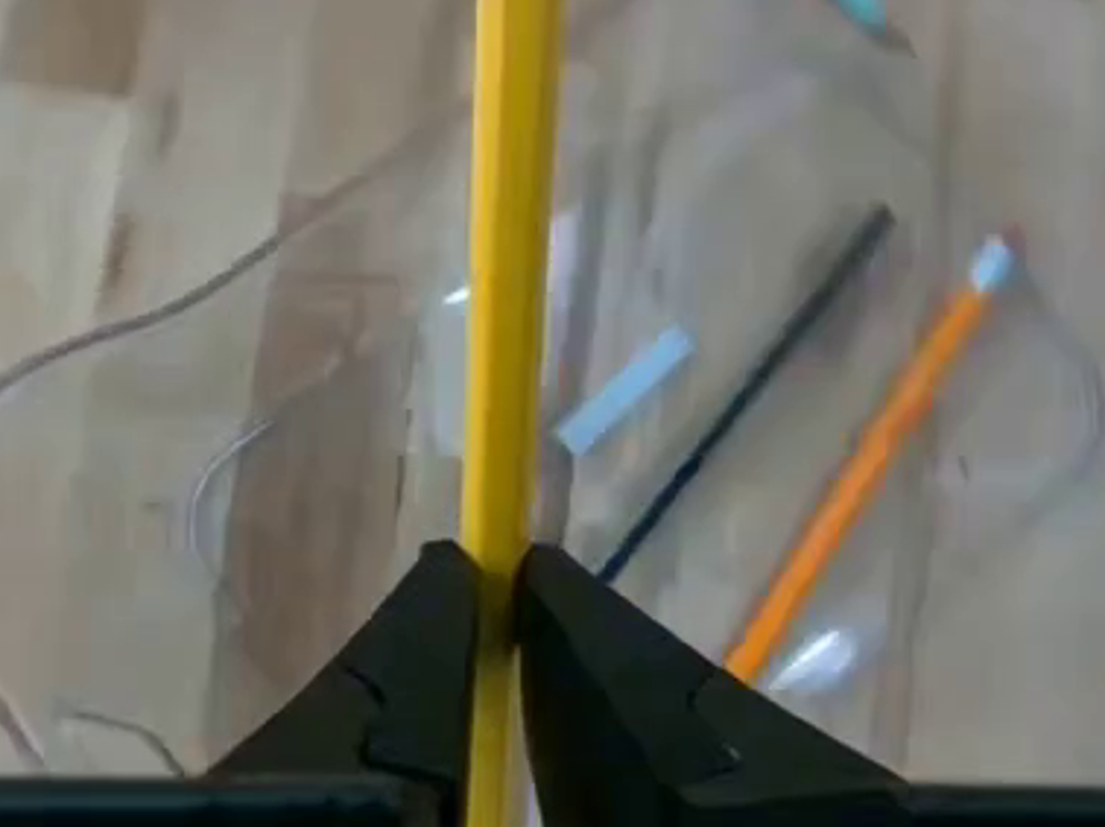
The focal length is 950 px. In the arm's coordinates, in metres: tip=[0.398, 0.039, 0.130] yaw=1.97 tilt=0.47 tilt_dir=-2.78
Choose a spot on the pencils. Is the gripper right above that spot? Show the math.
Pencils: pixel (857, 492)
Where the gripper would land: (457, 567)
Offset right in the picture ≈ 0.108 m
Offset up in the picture ≈ 0.020 m
Picture right, in the arm's axes = (cos(yaw), sin(yaw)) = (cos(1.97), sin(1.97)) = (-0.389, 0.921)
Picture up, in the arm's axes = (-sin(yaw), cos(yaw)) = (-0.921, -0.389)
Move = offset right × picture right + offset up × picture up = 0.108 × (-0.389, 0.921) + 0.020 × (-0.921, -0.389) = (-0.060, 0.092) m
New position = tip + move = (0.398, 0.039) + (-0.060, 0.092) = (0.338, 0.131) m
Distance to move = √((-0.060)² + 0.092²) = 0.110 m
Lined up (within 0.02 m)? 0.110 ≥ 0.02, so no
